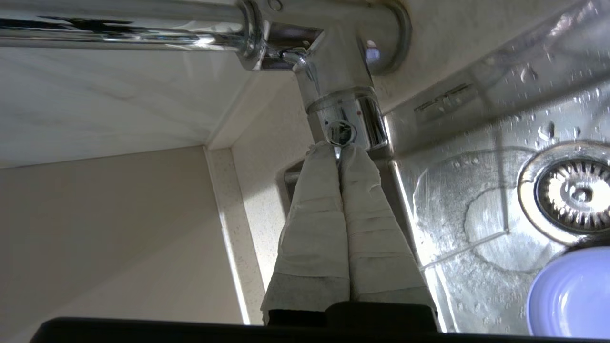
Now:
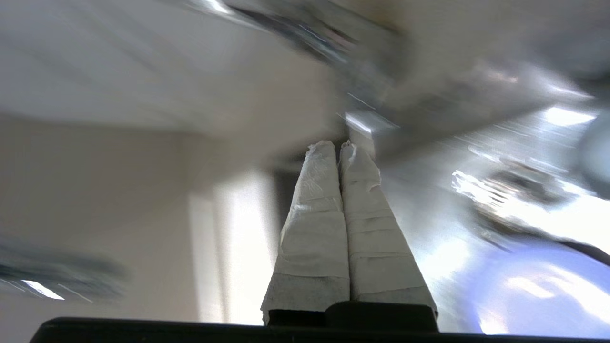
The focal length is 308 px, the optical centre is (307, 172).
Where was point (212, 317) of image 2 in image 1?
hidden
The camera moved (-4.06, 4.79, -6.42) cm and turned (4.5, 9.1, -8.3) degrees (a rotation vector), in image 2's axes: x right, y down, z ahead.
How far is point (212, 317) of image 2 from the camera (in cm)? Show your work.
In image 1: hidden, so can't triangulate
Depth ≈ 57.5 cm
